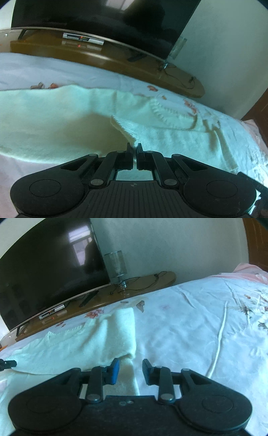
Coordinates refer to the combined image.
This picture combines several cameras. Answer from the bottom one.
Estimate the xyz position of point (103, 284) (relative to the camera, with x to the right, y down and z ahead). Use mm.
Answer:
(-180, -316, 768)

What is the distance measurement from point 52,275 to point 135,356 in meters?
0.837

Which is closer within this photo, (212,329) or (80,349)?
(212,329)

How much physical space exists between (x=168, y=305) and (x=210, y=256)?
114.8 centimetres

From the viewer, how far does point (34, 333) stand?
2.493ft

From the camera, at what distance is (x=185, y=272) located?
98.7 cm

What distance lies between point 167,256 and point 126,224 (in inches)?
17.61

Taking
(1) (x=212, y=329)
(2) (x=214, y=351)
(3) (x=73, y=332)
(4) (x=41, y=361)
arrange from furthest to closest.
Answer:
(3) (x=73, y=332) → (4) (x=41, y=361) → (1) (x=212, y=329) → (2) (x=214, y=351)

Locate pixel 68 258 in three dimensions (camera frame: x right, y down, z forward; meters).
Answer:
(-0.401, -0.472, 0.624)

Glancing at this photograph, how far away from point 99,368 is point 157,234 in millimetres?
1109

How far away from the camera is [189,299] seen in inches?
11.96

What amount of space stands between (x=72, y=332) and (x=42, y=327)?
690 millimetres

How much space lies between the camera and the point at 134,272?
0.965 m

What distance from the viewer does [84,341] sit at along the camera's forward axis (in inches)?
10.25

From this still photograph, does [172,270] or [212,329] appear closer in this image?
[212,329]

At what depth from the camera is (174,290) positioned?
0.379 metres

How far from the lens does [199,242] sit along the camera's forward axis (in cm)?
81.5

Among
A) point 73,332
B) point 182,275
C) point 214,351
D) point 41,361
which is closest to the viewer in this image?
point 214,351

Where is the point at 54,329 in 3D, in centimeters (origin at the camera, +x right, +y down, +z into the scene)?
(-26.5, -1.0, 37.5)

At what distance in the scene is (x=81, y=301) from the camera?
81.3cm

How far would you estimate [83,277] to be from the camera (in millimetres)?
718

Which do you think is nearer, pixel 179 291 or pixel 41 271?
pixel 179 291

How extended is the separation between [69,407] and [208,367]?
6.49 inches
